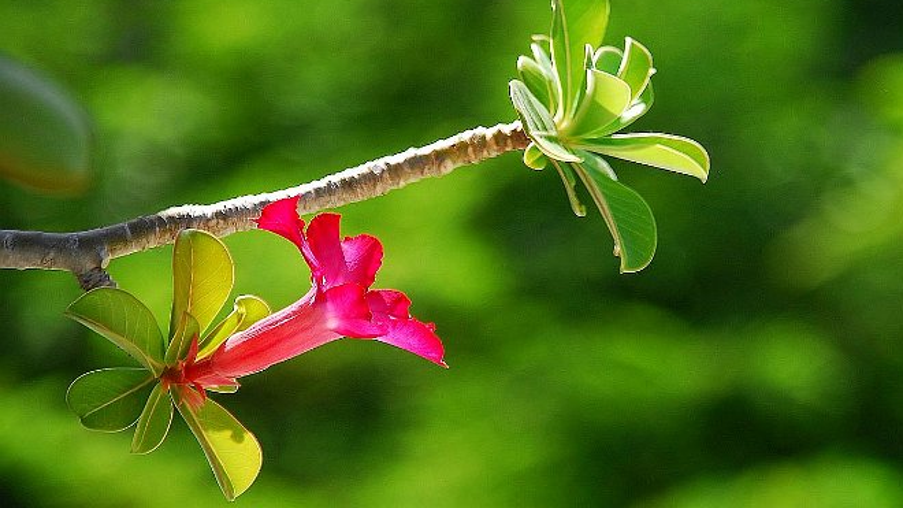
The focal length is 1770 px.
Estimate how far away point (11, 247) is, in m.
0.38
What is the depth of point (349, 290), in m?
0.39
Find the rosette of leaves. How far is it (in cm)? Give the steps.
Location: (170, 359)
Edges: (175, 238), (225, 496)
Span in pixels = √((225 - 175)² + (496 - 238)²) = 263 px
Real span ≈ 6.1 cm
Distance = focal length · real span / span in pixels = 1770 · 6.1 / 263 = 41.1 cm
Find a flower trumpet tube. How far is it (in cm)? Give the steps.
Location: (319, 306)
Edges: (182, 366), (398, 292)
Span in pixels = √((398 - 182)² + (366 - 292)²) = 228 px
Real span ≈ 5.1 cm
Distance = focal length · real span / span in pixels = 1770 · 5.1 / 228 = 39.6 cm
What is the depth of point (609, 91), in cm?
44.5
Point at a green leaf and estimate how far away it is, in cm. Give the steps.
Location: (656, 152)
Edges: (582, 141), (709, 160)
Span in pixels = √((709 - 582)² + (160 - 141)²) = 128 px
Real span ≈ 3.3 cm
Distance = focal length · real span / span in pixels = 1770 · 3.3 / 128 = 45.6 cm
